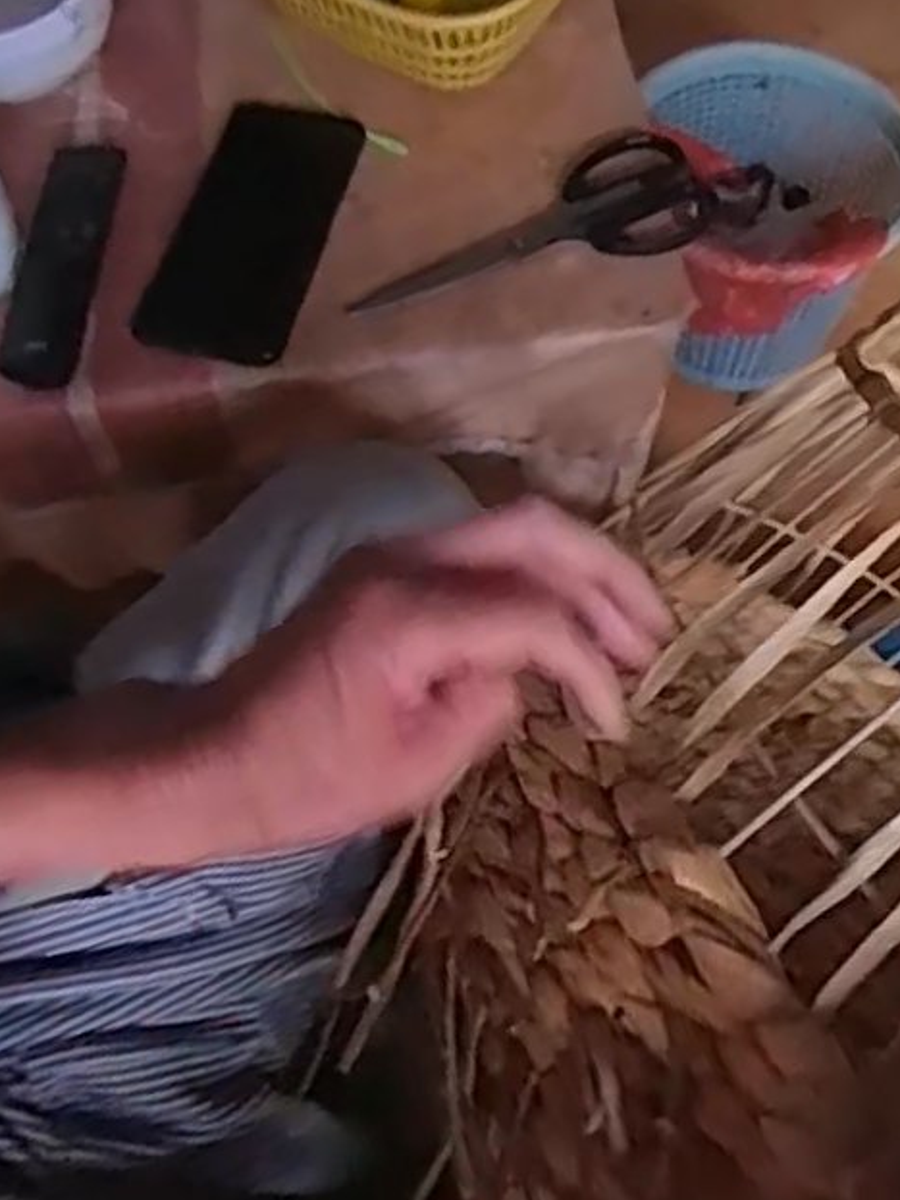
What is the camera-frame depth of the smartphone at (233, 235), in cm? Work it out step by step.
Opposite edges: (298, 108), (198, 359)
Physical size parallel to the image plane ≈ 14.1 cm
Size in the image = √((298 − 198)² + (359 − 108)²) = 270 px
Focal length ≈ 1220 px
Distance = focal length × physical size ÷ size in the image = 1220 × 14.1 ÷ 270 = 63.7 cm
